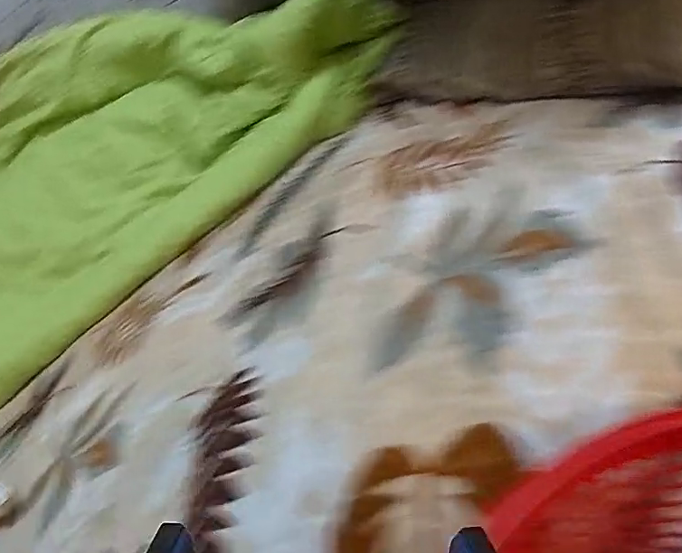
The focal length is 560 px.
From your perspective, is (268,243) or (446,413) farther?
(268,243)

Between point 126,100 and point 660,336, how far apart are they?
2.623ft

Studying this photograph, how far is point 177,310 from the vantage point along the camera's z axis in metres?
0.536

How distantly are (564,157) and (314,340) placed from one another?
23.1 centimetres

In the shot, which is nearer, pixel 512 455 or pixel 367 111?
pixel 512 455

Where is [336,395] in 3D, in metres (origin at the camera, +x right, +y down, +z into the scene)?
(-0.002, 0.068, 0.312)

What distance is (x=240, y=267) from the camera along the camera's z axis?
1.796 ft

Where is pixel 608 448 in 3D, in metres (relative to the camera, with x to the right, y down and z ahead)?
(0.106, 0.063, 0.192)

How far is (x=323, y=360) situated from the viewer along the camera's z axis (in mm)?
345

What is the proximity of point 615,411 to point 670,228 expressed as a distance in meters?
0.125

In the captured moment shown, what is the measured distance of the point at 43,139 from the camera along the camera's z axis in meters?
0.801

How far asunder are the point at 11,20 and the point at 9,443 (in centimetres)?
73.5

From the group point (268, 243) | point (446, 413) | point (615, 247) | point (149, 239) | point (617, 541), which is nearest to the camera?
point (617, 541)

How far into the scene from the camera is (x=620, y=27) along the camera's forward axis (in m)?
0.396

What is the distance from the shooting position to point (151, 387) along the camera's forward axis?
0.448 metres

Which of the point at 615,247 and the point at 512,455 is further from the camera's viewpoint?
the point at 615,247

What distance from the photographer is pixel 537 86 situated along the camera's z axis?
496 millimetres

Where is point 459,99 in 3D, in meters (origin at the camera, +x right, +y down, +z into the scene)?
(0.131, -0.202, 0.594)

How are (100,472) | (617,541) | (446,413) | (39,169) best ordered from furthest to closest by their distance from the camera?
(39,169)
(100,472)
(446,413)
(617,541)

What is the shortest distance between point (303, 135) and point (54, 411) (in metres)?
0.452

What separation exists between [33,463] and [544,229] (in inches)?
19.54

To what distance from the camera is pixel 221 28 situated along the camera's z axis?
0.780m

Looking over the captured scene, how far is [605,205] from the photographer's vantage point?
32.1 cm
